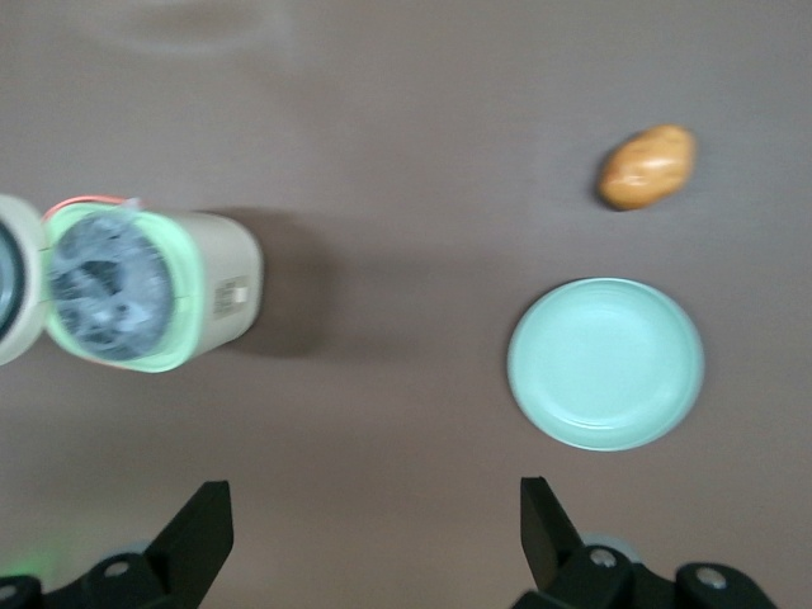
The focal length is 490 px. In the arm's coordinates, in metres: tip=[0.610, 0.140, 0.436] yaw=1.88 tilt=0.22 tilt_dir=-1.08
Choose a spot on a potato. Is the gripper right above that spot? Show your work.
Potato: at (650, 168)
Where the gripper would land: (486, 289)
Offset right in the picture ≈ 0.163 m
Offset up in the picture ≈ 0.128 m
Picture right, in the arm's axes = (cos(yaw), sin(yaw)) = (cos(1.88), sin(1.88)) = (-0.304, 0.953)
Picture up, in the arm's axes = (-sin(yaw), cos(yaw)) = (-0.953, -0.304)
Move = offset right * picture right + offset up * picture up = 0.163 * (-0.304, 0.953) + 0.128 * (-0.953, -0.304) = (-0.172, 0.116) m
Target = tip + move = (0.610, 0.140) + (-0.172, 0.116) = (0.438, 0.256) m
Distance to move = sqrt((-0.172)^2 + 0.116^2) = 0.207 m
Lined up (within 0.02 m)? 0.207 >= 0.02, so no
